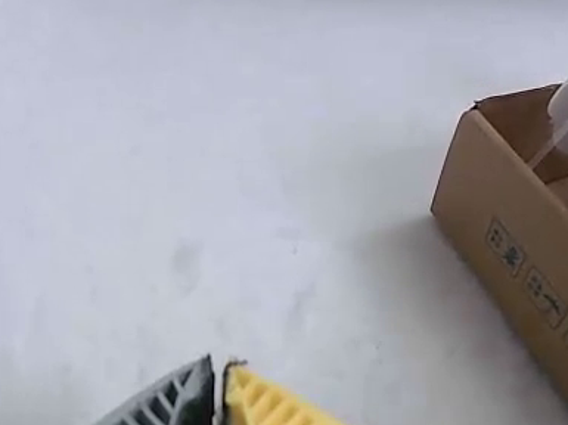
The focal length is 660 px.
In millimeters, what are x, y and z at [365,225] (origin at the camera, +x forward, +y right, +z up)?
(278, 34, -5)

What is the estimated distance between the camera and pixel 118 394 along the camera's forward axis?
21.8cm

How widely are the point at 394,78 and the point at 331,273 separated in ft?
0.44

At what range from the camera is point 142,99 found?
319 mm

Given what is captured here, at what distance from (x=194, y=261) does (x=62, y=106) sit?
110 mm

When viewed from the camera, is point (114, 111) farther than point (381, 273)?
Yes

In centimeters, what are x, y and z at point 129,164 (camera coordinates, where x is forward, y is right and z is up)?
(28.7, -6.7, 2.1)

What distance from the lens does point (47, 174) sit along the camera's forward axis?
0.28 m

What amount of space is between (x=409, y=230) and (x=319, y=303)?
0.06 meters

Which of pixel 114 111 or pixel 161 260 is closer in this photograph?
pixel 161 260

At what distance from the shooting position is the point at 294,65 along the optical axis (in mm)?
349

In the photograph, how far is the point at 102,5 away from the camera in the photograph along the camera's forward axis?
1.223 feet

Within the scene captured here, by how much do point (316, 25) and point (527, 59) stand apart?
11.6cm

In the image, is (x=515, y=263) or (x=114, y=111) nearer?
(x=515, y=263)

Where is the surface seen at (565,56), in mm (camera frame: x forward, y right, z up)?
(378, 155, 85)

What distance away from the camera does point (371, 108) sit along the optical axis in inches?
13.04

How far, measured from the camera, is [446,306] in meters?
0.25

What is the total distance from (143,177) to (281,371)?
0.10 meters

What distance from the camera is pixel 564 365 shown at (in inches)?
9.23

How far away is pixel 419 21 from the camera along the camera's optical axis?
1.271 feet

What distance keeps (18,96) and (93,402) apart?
165 mm
